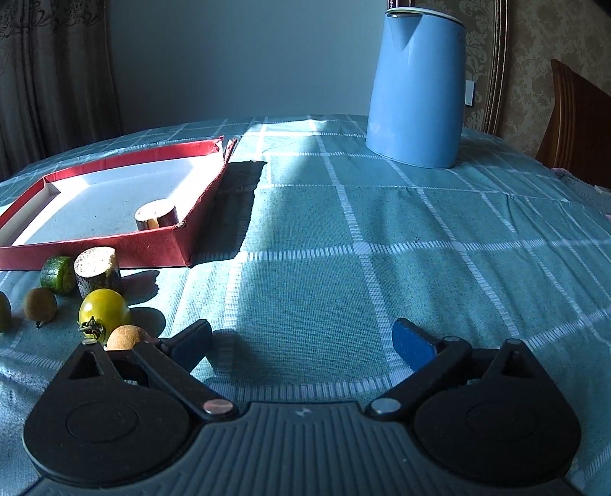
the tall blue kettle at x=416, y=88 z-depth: 12.2 inches
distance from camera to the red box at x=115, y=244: 6.9 inches
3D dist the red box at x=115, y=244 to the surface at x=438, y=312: 8.9 inches
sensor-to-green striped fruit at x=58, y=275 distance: 6.0 inches
